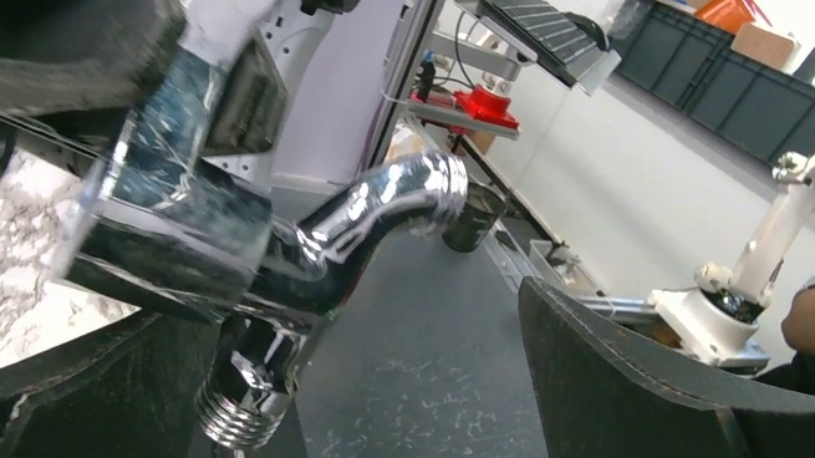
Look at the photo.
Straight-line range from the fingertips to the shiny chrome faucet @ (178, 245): 7.1 centimetres.
